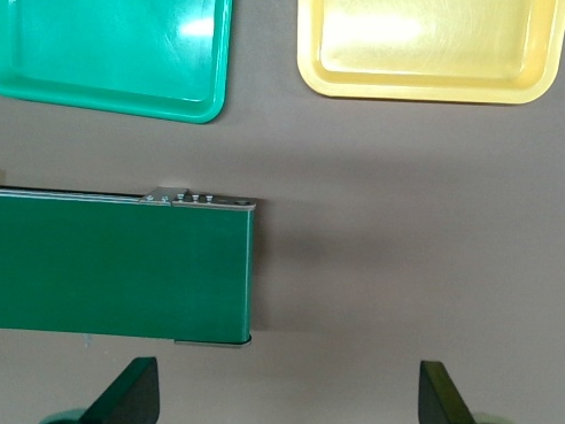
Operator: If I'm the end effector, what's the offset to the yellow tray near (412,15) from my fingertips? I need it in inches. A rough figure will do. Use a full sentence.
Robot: The gripper-frame move from the fingertips to the yellow tray near (412,15) is 4 inches right, 9 inches up and 13 inches forward.
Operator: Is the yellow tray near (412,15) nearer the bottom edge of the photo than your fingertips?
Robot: No.
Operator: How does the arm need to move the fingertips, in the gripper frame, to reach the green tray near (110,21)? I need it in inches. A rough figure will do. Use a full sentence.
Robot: Expressed in the hand's own frame, the displacement to the green tray near (110,21) is 8 inches left, 9 inches up and 13 inches forward.
